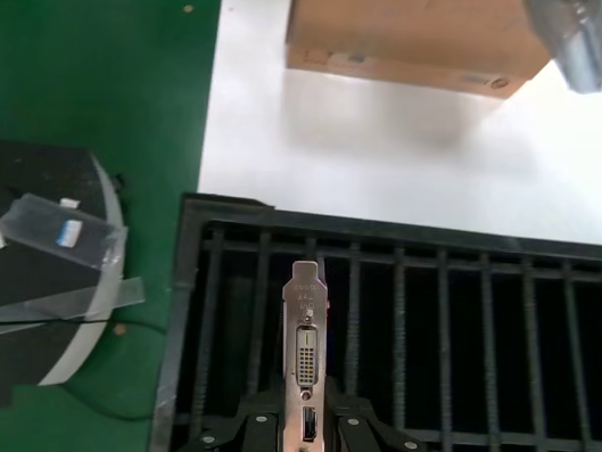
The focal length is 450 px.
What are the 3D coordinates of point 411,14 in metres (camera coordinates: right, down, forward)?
(0.116, -0.223, 0.473)

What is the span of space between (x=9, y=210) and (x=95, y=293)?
0.257m

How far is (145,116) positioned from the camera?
4.170ft

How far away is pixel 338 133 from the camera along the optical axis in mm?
565

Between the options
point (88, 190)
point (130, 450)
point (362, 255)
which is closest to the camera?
point (362, 255)

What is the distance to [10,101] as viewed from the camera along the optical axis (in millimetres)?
1223

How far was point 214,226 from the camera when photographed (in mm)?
364

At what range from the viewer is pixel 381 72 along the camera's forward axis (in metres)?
0.575

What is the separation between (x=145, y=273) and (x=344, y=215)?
772mm

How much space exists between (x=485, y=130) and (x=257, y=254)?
386 millimetres

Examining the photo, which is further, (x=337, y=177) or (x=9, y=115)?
(x=9, y=115)

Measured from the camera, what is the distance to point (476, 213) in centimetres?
56.2

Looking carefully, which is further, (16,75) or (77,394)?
(16,75)

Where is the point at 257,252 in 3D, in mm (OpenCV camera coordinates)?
(-37, 22, 380)

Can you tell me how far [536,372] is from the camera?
0.383 meters

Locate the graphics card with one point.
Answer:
(305,346)

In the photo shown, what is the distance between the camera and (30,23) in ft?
4.251

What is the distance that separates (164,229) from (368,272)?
2.919 feet
